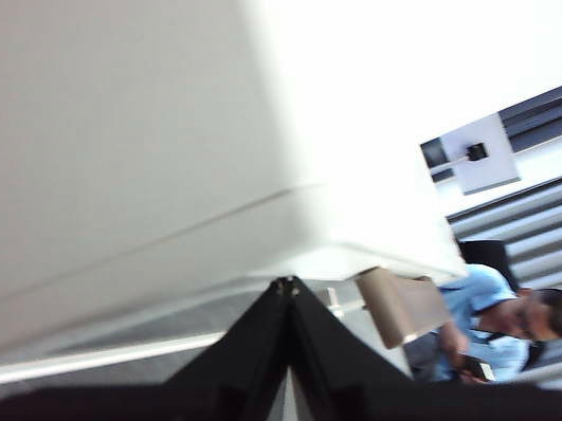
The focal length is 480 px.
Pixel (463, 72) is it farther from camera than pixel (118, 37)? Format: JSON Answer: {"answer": true}
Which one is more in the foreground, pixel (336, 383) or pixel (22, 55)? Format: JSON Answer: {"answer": "pixel (336, 383)"}
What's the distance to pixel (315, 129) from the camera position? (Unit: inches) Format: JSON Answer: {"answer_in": 4.9}
